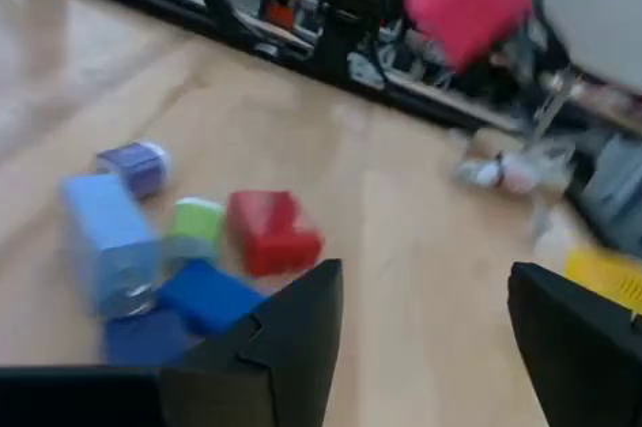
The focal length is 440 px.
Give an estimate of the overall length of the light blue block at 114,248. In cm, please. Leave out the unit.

7.5

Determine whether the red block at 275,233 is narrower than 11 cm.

yep

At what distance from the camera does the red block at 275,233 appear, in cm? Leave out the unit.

27.5

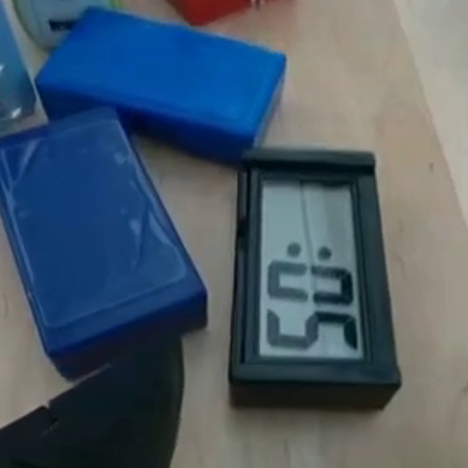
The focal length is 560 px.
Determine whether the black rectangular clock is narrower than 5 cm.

yep

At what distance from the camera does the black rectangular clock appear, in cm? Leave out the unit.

11.9

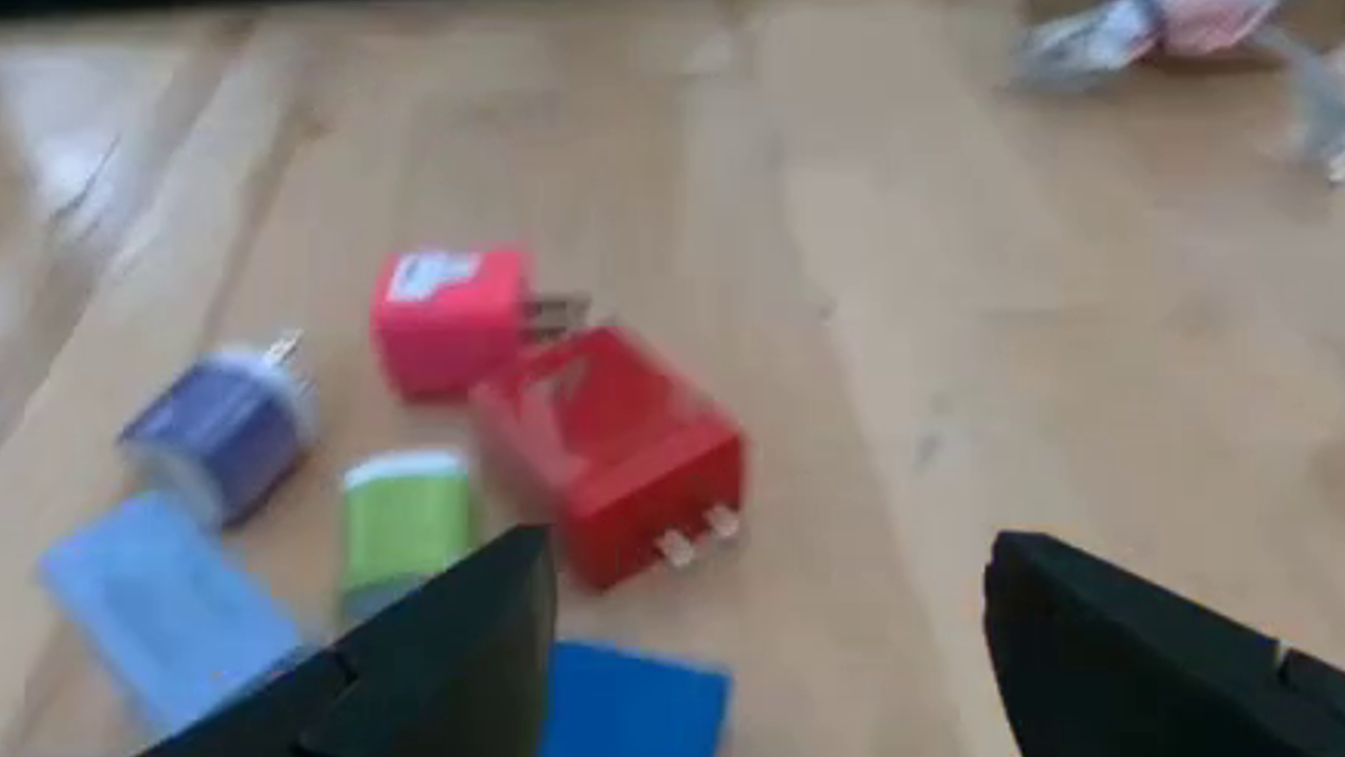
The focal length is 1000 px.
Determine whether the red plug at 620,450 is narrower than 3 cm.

nope

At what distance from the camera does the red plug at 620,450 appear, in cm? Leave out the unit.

22.7

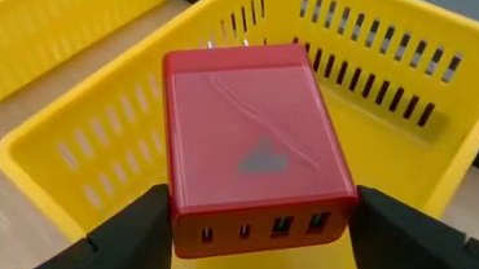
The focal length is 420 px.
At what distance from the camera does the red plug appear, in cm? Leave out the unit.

10.0

